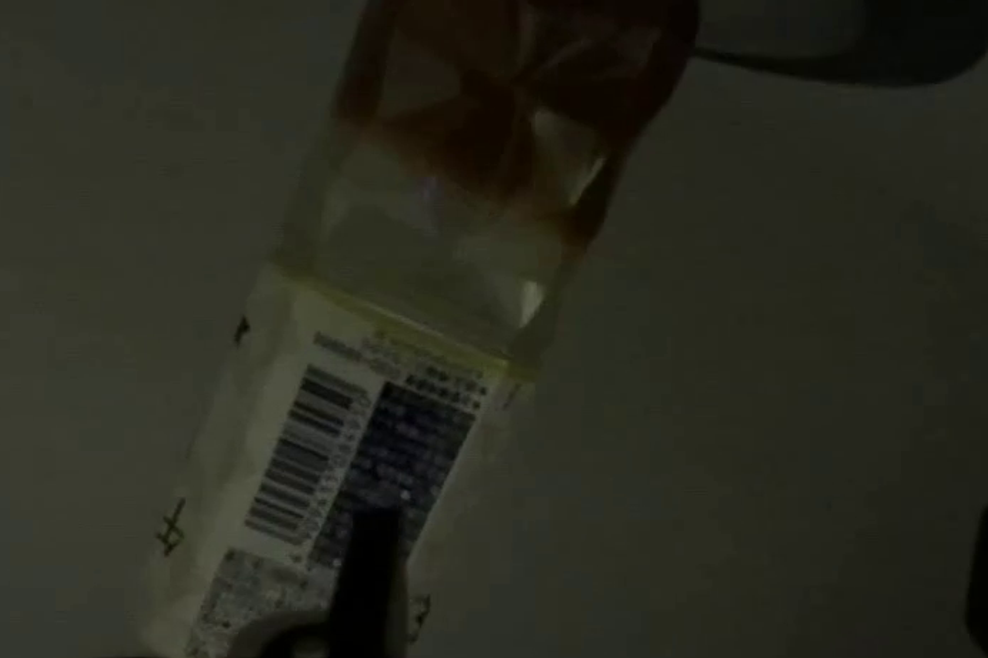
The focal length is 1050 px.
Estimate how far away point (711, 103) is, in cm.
38.4
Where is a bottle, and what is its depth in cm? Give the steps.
Position in the image: (433, 311)
Edges: (273, 247), (543, 352)
Size in the image = √((543 − 273)² + (352 − 247)²) = 290 px
Actual size ≈ 5.9 cm
Depth = focal length × actual size ÷ size in the image = 1050 × 5.9 ÷ 290 = 21.4 cm
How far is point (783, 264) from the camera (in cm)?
40.4
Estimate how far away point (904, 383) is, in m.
0.422
